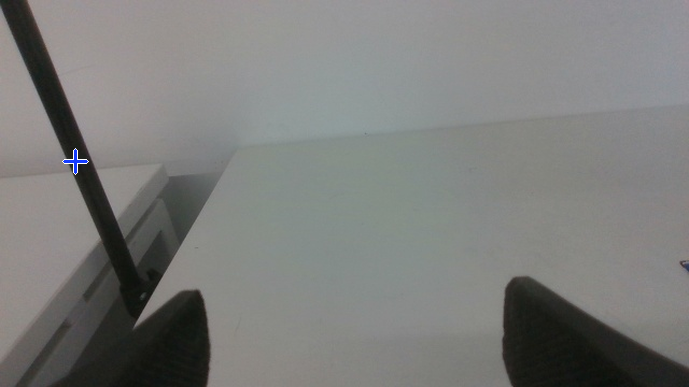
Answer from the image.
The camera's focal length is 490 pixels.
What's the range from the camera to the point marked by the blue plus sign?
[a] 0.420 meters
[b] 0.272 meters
[a]

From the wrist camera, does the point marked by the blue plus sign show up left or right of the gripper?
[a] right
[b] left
[b]

